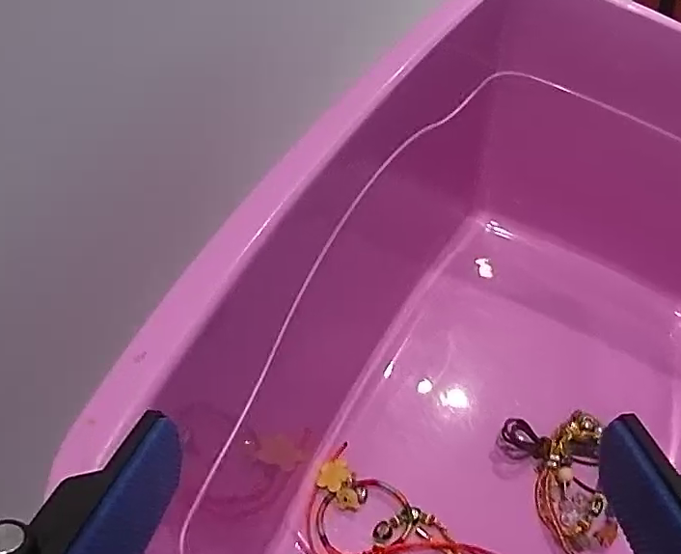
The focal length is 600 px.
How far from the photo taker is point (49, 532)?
77 mm

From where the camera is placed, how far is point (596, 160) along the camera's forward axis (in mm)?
338

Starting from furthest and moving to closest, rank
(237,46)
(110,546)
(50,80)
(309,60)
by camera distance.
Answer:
(309,60), (237,46), (50,80), (110,546)

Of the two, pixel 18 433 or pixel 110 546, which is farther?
pixel 18 433

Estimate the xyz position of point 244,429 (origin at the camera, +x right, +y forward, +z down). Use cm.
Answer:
(-3.4, 20.3, 5.4)

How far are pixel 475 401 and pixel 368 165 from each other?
173 mm

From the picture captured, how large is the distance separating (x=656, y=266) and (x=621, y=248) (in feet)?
0.092

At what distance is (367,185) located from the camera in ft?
0.750

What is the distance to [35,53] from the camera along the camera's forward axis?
175mm

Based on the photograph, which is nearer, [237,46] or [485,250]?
[237,46]

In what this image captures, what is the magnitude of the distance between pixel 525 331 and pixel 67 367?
0.875ft

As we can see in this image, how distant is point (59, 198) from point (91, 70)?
52 mm

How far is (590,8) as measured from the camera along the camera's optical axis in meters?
0.276

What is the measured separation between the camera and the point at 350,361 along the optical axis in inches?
11.89

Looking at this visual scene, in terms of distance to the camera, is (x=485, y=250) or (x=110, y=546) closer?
(x=110, y=546)

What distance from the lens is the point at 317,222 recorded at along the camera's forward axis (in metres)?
0.199

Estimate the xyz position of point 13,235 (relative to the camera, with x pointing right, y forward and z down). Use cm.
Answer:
(-12.7, 20.4, -1.5)

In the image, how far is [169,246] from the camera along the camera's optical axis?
310 millimetres

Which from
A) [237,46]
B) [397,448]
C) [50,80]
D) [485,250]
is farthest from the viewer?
[485,250]

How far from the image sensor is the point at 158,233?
0.296 m

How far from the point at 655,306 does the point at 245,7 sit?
32.6 centimetres

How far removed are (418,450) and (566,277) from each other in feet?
0.534

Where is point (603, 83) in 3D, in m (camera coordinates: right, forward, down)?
(0.149, 0.302, -0.111)
